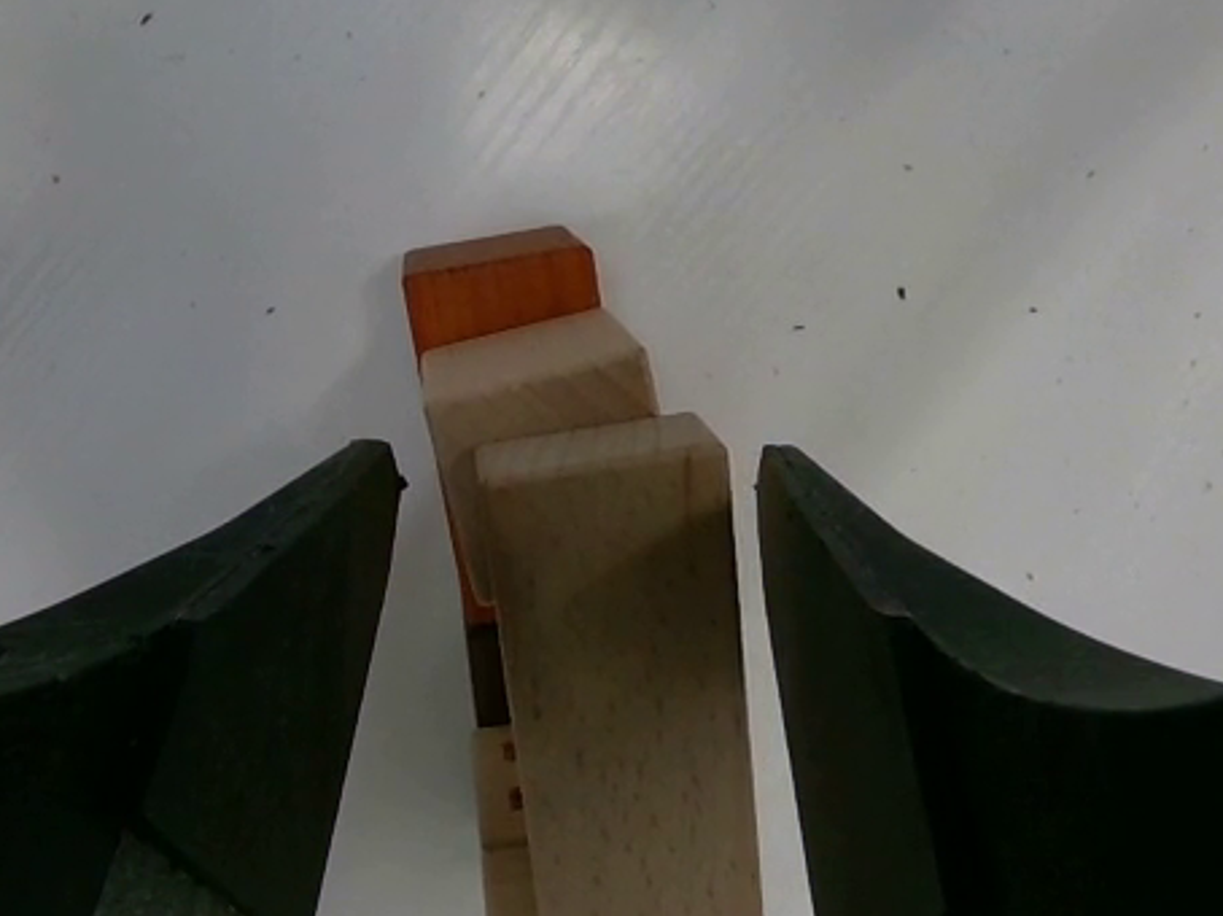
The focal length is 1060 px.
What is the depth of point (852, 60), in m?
0.194
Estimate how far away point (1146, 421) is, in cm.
22.1
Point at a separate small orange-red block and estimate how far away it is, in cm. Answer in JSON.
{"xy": [521, 278], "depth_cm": 16.2}
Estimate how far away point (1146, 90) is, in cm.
20.5
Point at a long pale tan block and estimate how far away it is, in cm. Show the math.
Location: (610, 526)
Opposite edges: (512, 727), (745, 696)
Size in the image = √((745 − 512)² + (727 − 696)²) = 235 px
Real size ≈ 2.9 cm
Depth = focal length × real size ÷ size in the image = 1060 × 2.9 ÷ 235 = 13.1 cm
